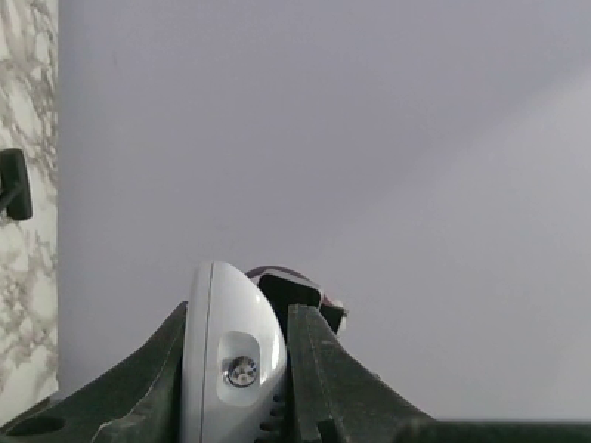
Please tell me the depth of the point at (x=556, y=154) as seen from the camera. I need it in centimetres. 89.7 centimetres.
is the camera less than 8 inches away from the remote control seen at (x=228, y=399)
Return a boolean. true
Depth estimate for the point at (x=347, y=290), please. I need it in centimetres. About 83.4 centimetres.
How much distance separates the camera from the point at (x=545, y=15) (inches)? Estimated at 36.6 inches.
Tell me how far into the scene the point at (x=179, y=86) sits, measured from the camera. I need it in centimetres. Looks like 84.7 centimetres.
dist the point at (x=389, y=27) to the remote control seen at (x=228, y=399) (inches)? 34.6 inches or so.
